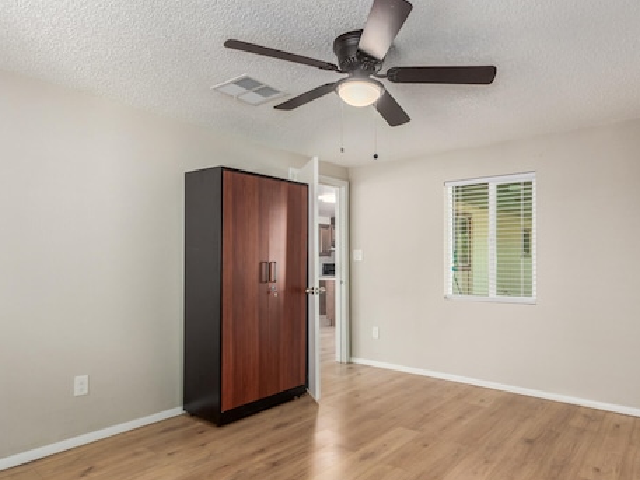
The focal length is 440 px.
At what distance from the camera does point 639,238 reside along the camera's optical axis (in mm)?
3206

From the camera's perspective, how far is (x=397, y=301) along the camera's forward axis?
15.5ft

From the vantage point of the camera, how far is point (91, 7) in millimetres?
2109

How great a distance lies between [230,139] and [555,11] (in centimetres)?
272

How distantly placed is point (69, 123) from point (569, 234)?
383cm

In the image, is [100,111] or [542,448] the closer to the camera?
[542,448]

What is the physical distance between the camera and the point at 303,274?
390 cm

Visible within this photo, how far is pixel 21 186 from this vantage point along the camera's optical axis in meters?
2.83

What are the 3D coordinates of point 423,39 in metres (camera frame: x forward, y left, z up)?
(2.23, -0.53, 1.00)

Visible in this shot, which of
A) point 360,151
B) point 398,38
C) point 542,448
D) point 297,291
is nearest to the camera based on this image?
point 398,38

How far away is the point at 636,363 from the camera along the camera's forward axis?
3178mm

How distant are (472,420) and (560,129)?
2.48m

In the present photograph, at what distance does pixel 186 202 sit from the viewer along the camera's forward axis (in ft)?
11.8

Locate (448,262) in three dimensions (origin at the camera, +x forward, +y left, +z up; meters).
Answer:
(4.39, -1.32, -0.23)

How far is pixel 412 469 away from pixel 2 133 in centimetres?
309

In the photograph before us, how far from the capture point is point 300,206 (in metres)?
3.88

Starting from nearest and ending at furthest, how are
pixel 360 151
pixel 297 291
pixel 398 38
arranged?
pixel 398 38, pixel 297 291, pixel 360 151

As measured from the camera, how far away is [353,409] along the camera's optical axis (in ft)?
11.4

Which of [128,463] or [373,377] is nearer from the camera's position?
[128,463]

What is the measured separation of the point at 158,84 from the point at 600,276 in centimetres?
355

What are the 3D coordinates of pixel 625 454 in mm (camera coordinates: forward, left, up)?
(2536, -1900, -1333)

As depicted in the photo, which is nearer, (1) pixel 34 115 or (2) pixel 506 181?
(1) pixel 34 115

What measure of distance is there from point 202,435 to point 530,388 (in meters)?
2.75
